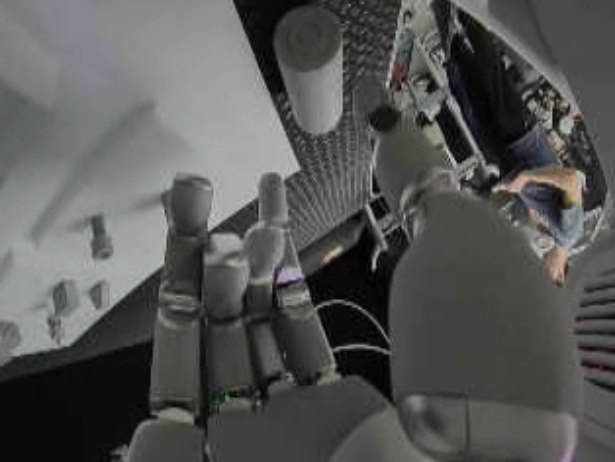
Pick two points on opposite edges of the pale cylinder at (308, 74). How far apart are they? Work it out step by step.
Actual span: about 6.5 cm
Edge pixels: (306, 6), (310, 134)
Span in pixels = sqrt((310 - 306)^2 + (134 - 6)^2) = 128 px
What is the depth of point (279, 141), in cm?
19.7
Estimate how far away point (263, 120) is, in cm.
16.2
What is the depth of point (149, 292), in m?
0.286
